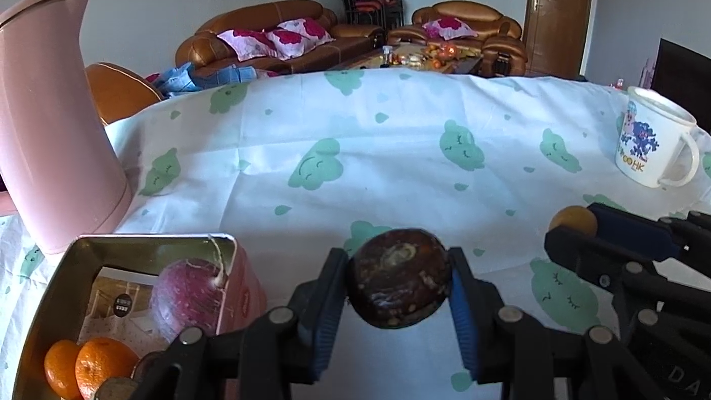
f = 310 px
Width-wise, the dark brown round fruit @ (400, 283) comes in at 3.8 cm.
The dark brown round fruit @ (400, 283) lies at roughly 9.6 cm from the camera.
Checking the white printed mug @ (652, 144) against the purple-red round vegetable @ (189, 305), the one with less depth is the purple-red round vegetable.
